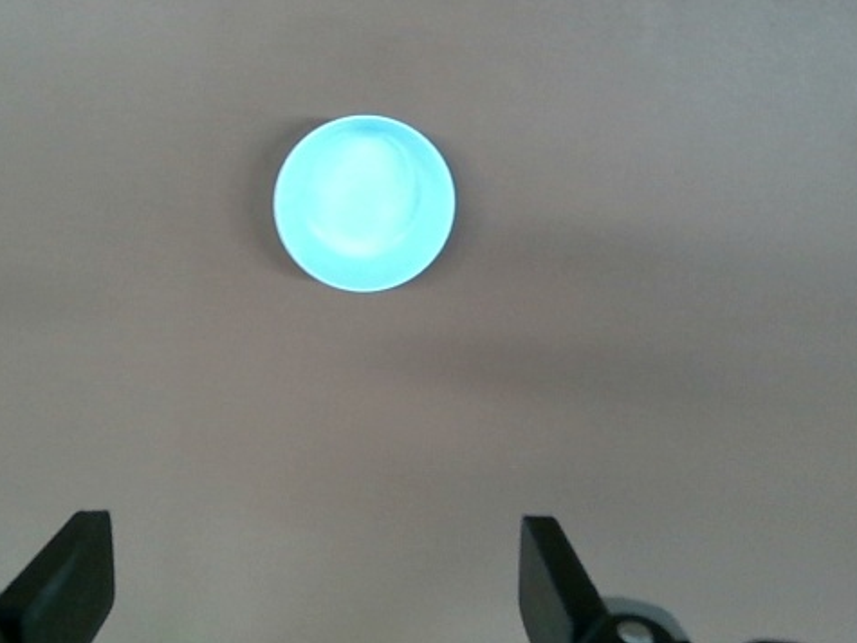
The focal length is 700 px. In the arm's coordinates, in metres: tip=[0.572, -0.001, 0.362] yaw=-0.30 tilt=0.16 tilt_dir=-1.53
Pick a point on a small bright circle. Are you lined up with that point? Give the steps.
Small bright circle: pixel (365, 203)
Going straight down, the gripper lands at: (322, 228)
Error right in the picture ≈ 0.032 m
Error up in the picture ≈ 0.018 m
Picture right, in the arm's axes = (cos(yaw), sin(yaw)) = (cos(-0.30), sin(-0.30)) = (0.955, -0.296)
Picture up, in the arm's axes = (-sin(yaw), cos(yaw)) = (0.296, 0.955)
Move = error right * picture right + error up * picture up = 0.032 * (0.955, -0.296) + 0.018 * (0.296, 0.955) = (0.036, 0.008) m
Target = tip + move = (0.572, -0.001) + (0.036, 0.008) = (0.608, 0.007) m
Length of the move = sqrt(0.036^2 + 0.008^2) = 0.037 m
Lined up (within 0.02 m)? 0.037 >= 0.02, so no
